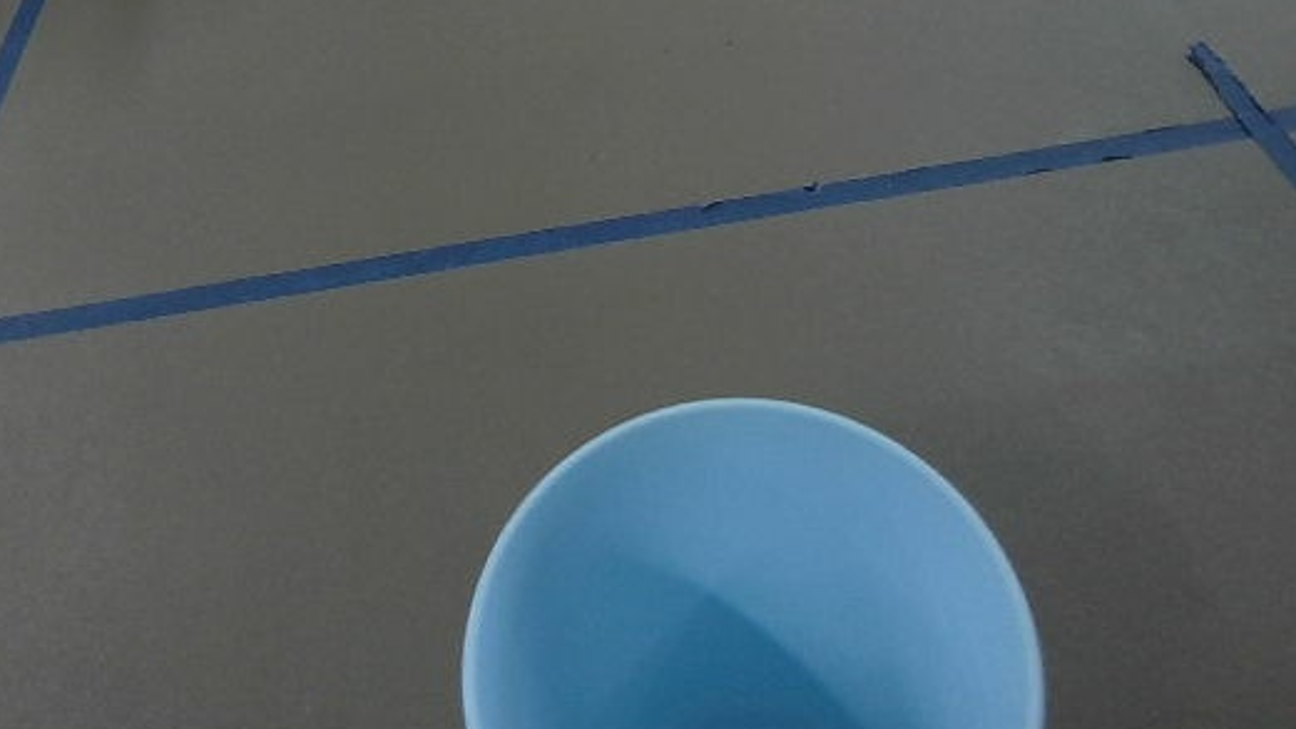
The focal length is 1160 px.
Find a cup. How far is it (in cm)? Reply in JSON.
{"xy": [742, 593], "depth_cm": 20.7}
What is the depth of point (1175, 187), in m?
0.326
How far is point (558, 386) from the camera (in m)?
0.294
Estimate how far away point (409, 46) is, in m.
0.411
